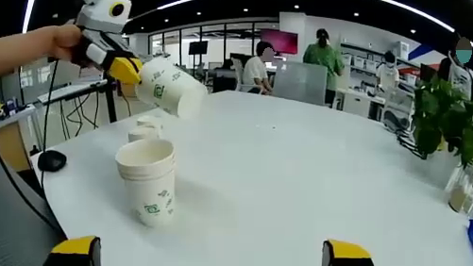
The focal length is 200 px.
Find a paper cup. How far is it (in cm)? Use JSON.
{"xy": [165, 87], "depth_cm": 22.9}
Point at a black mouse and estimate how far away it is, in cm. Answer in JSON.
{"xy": [52, 160], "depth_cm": 37.4}
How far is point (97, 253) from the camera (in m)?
0.086
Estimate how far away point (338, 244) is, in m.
0.081
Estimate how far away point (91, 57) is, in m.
0.222
